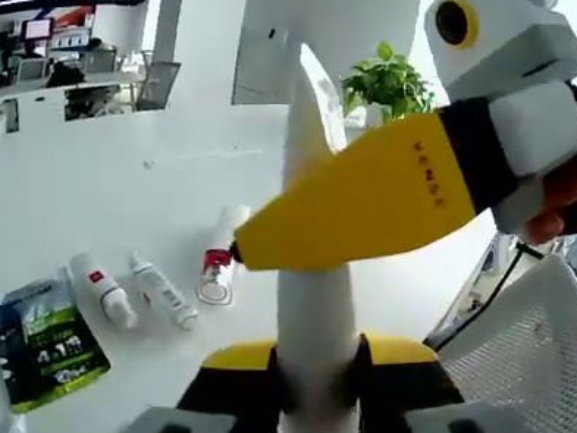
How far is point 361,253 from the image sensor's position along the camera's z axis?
0.060 metres

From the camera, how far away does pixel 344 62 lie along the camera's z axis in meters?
2.638

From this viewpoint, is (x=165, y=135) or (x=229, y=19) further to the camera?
(x=229, y=19)

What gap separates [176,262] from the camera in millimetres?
361

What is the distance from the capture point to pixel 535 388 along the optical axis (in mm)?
148

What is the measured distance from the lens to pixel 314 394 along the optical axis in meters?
0.083

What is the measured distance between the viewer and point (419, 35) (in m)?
2.151

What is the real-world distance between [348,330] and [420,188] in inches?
1.99

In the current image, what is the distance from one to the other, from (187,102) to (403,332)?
118.59 inches

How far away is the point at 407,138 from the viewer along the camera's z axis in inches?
2.24

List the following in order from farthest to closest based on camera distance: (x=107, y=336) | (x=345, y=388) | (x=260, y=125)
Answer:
(x=260, y=125)
(x=107, y=336)
(x=345, y=388)

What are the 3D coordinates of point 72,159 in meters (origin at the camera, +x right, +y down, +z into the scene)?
(-0.511, -0.122, 0.590)

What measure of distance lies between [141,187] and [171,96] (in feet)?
8.334

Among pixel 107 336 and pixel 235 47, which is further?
pixel 235 47

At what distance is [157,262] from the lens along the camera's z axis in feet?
1.160

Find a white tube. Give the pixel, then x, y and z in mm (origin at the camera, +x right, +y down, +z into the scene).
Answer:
[313,328], at (6, 31, 83)

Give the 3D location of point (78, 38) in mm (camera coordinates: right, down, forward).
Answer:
(-3494, -2720, 3516)

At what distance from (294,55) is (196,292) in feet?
10.344
